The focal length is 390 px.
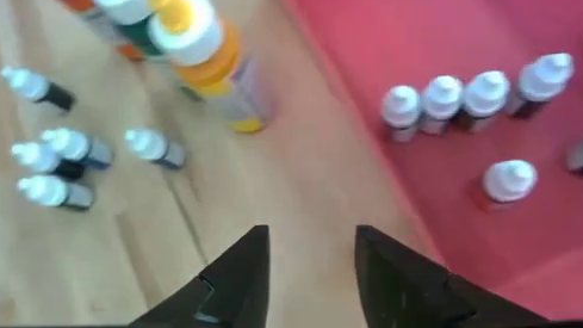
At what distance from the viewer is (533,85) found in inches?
7.13

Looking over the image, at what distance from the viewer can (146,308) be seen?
0.23 m

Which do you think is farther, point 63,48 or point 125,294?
point 63,48

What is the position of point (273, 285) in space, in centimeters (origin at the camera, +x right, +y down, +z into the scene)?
(-1.0, 6.9, 21.8)

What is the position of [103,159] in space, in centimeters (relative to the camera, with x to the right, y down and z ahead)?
(-12.5, -0.3, 25.3)

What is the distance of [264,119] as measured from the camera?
23.6 cm

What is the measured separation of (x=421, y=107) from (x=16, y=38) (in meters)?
0.32

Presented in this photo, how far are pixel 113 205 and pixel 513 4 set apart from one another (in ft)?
0.91

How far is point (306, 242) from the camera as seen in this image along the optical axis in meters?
0.22

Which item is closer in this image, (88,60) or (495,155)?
(495,155)

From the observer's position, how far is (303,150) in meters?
0.24

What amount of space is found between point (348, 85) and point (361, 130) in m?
0.03

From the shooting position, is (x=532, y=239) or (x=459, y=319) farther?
(x=532, y=239)

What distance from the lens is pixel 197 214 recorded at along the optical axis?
23.9 cm

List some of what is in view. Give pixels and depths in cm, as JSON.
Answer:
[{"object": "flat red tray", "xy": [476, 28], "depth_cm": 23.3}]

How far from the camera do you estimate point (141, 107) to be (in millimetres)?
268

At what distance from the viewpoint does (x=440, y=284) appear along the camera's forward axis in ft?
0.23
